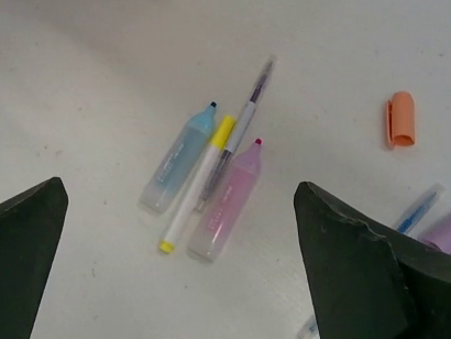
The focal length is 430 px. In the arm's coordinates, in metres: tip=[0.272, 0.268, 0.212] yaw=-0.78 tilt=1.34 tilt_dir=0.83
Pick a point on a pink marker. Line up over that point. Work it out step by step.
Pink marker: at (208, 241)
Going straight down, the gripper lands at: (227, 277)
Gap right in the image ≈ -0.012 m
Gap up in the image ≈ 0.025 m
Image right, in the arm's axes = (cos(yaw), sin(yaw)) = (cos(-0.78), sin(-0.78)) = (0.711, -0.703)
Image up, in the arm's axes = (-sin(yaw), cos(yaw)) = (0.703, 0.711)
Move = gap right × image right + gap up × image up = -0.012 × (0.711, -0.703) + 0.025 × (0.703, 0.711) = (0.009, 0.026) m
Target = tip + move = (0.272, 0.268) + (0.009, 0.026) = (0.281, 0.294) m
Distance to move = √(0.009² + 0.026²) = 0.028 m
Already lined up (within 0.02 m)? 0.028 ≥ 0.02, so no
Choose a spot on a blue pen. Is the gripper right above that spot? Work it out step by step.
Blue pen: at (415, 214)
Going straight down, the gripper lands at: (227, 277)
Gap right in the image ≈ 0.142 m
Gap up in the image ≈ 0.042 m
Image right, in the arm's axes = (cos(yaw), sin(yaw)) = (cos(-0.78), sin(-0.78)) = (0.711, -0.703)
Image up, in the arm's axes = (-sin(yaw), cos(yaw)) = (0.703, 0.711)
Move = gap right × image right + gap up × image up = 0.142 × (0.711, -0.703) + 0.042 × (0.703, 0.711) = (0.130, -0.070) m
Target = tip + move = (0.272, 0.268) + (0.130, -0.070) = (0.402, 0.198) m
Distance to move = √(0.130² + (-0.070)²) = 0.148 m
Lined up (within 0.02 m)? 0.148 ≥ 0.02, so no
